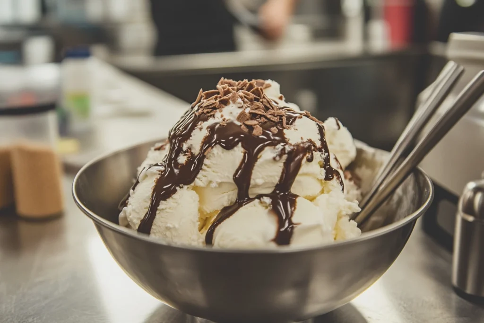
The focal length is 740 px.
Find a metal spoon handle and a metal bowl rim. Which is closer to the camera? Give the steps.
Metal spoon handle: pixel (418, 123), depth ~ 39.8 cm
Metal bowl rim: pixel (244, 250), depth ~ 30.7 cm
Comparison: 30.7 < 39.8
Closer: metal bowl rim
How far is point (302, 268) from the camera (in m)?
0.31
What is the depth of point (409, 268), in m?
0.42
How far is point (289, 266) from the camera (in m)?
0.31
